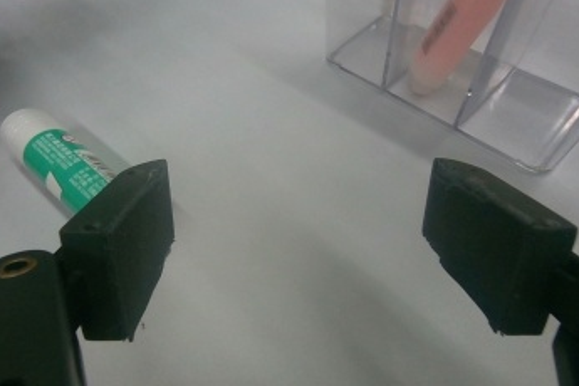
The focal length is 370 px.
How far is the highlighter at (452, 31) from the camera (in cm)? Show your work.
Real size ≈ 1.6 cm
Edge pixels: (435, 20), (471, 43)
Apparent size = √((471 − 435)² + (43 − 20)²) = 43 px
Depth = focal length × real size / apparent size = 370 × 1.6 / 43 = 13.8 cm
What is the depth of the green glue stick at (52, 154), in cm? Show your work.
Real size ≈ 2.3 cm
Edge pixels: (33, 174), (71, 136)
Apparent size = √((71 − 33)² + (174 − 136)²) = 54 px
Depth = focal length × real size / apparent size = 370 × 2.3 / 54 = 15.8 cm
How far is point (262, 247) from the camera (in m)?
0.151
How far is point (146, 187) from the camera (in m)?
0.084
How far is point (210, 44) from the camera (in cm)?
23.2
